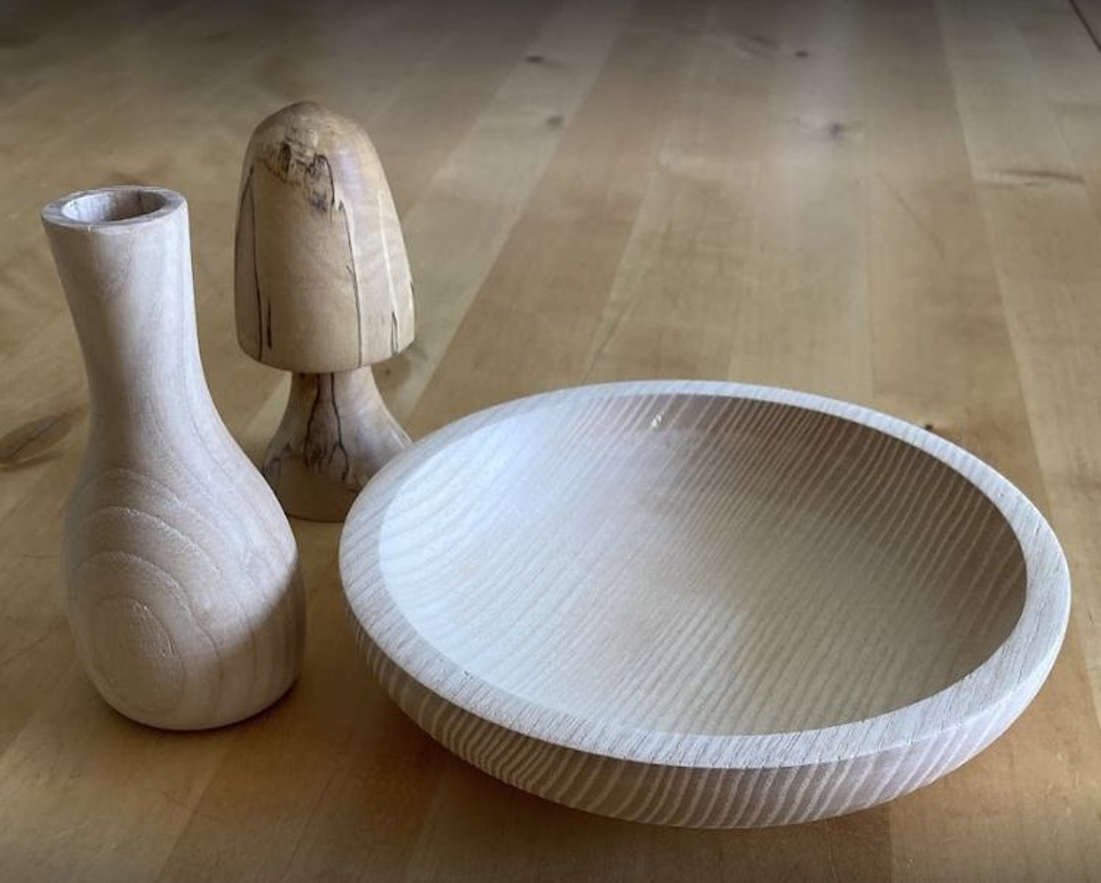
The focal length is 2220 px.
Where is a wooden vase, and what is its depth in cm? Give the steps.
Position in the image: (167, 487)
Opposite edges: (109, 192), (211, 726)
Apparent size = sqrt((211 - 109)**2 + (726 - 192)**2) = 544 px
Real size ~ 14.5 cm
Distance = focal length * real size / apparent size = 2220 * 14.5 / 544 = 59.2 cm
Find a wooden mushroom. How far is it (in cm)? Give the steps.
Position in the image: (323, 302)
Opposite edges: (308, 102), (334, 520)
Apparent size = sqrt((334 - 308)**2 + (520 - 102)**2) = 419 px
Real size ~ 13.1 cm
Distance = focal length * real size / apparent size = 2220 * 13.1 / 419 = 69.4 cm
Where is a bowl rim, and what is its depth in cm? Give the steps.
Position in the image: (717, 751)
Opposite edges: (346, 592), (1064, 627)
Apparent size = sqrt((1064 - 346)**2 + (627 - 592)**2) = 719 px
Real size ~ 18.0 cm
Distance = focal length * real size / apparent size = 2220 * 18.0 / 719 = 55.6 cm
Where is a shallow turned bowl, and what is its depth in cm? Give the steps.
Position in the image: (705, 601)
Opposite edges: (346, 577), (1064, 624)
Apparent size = sqrt((1064 - 346)**2 + (624 - 577)**2) = 720 px
Real size ~ 20.8 cm
Distance = focal length * real size / apparent size = 2220 * 20.8 / 720 = 64.1 cm
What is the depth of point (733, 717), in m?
0.617
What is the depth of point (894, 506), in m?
0.673
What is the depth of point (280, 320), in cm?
69.6
